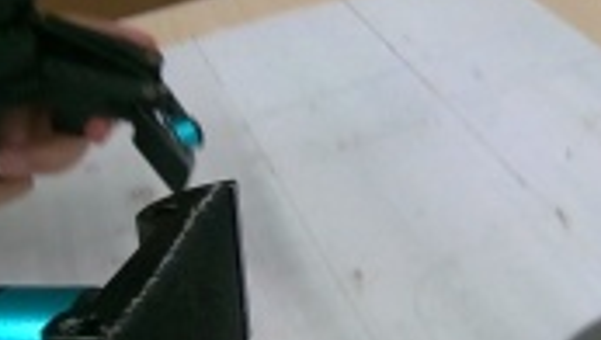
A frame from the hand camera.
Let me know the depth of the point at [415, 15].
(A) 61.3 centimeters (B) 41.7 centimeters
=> (A) 61.3 centimeters
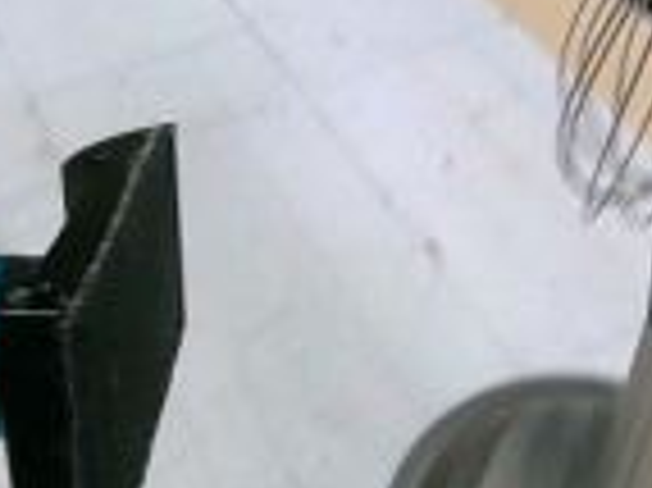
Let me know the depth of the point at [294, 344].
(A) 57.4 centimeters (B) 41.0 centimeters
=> (B) 41.0 centimeters
